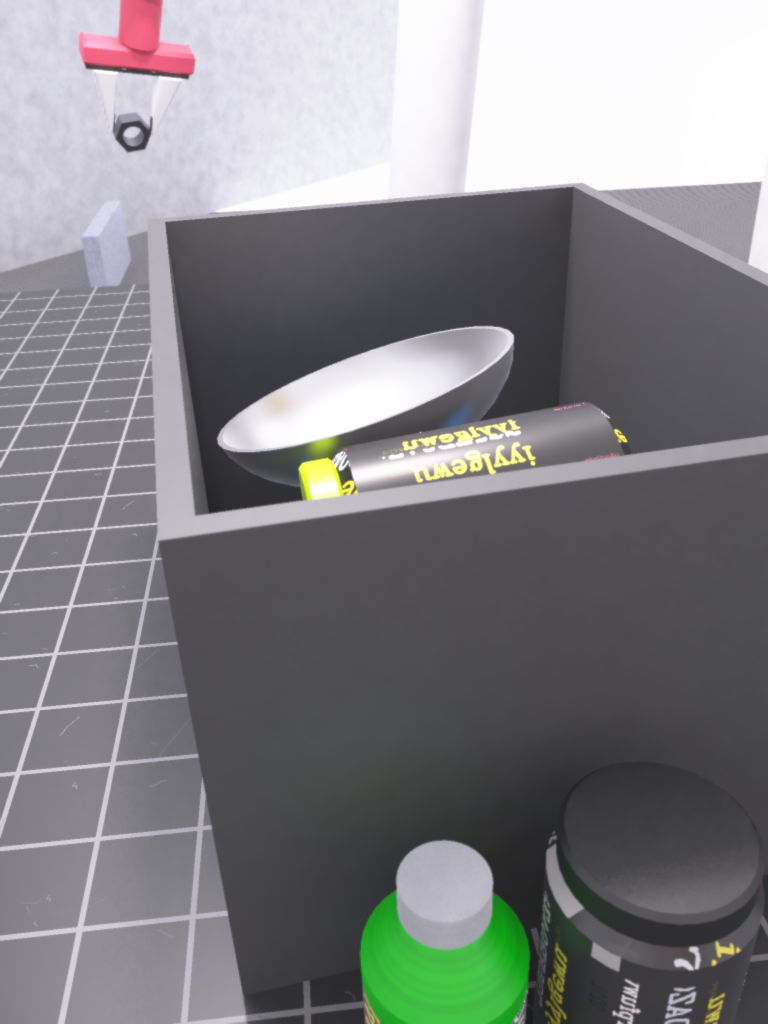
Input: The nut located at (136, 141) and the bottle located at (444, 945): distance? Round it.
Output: About 111 cm.
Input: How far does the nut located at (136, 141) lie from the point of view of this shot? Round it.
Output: About 116 cm.
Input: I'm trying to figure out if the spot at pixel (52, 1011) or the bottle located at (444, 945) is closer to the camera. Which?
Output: The bottle located at (444, 945).
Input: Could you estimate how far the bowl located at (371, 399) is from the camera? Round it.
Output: About 57 cm.
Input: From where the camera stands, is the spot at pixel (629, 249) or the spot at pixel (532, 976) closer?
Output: The spot at pixel (532, 976).
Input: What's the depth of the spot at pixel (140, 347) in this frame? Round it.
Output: About 103 cm.
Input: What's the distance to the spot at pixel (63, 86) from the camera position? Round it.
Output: About 389 cm.
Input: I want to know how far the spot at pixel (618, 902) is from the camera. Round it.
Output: About 28 cm.
